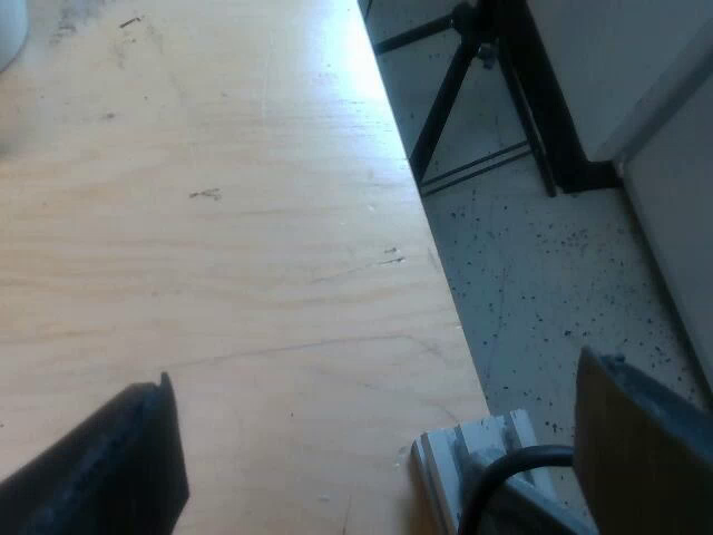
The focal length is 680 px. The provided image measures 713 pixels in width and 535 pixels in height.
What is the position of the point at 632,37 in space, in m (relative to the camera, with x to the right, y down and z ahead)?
(0.402, -0.366, 1.039)

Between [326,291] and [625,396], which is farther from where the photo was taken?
[326,291]

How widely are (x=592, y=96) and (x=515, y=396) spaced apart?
51.9 centimetres

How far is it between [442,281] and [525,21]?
1.131m

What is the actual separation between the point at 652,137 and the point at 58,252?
1.083 metres

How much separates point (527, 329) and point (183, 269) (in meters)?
0.906

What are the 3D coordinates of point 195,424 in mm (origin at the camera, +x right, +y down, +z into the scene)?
(-61, 51, 243)

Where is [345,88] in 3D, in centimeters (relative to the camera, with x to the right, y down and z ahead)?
(-1.0, -9.0, 32.0)

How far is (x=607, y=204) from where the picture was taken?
124.3cm

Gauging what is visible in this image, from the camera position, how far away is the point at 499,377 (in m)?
1.061

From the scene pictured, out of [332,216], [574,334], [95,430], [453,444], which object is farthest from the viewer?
[574,334]

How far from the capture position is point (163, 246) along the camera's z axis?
0.269 meters

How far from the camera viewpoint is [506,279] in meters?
1.137

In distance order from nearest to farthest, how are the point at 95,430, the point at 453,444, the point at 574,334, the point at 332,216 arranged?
the point at 95,430
the point at 453,444
the point at 332,216
the point at 574,334

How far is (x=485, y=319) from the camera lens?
3.605 ft

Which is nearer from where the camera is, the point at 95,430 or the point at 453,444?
the point at 95,430

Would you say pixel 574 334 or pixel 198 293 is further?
pixel 574 334

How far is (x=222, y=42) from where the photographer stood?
31.7 centimetres

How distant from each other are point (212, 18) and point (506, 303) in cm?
86.7

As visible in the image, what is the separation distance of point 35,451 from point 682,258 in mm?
1104

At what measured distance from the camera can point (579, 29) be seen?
114.4cm

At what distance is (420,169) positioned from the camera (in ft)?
3.319

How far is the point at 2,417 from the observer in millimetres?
232
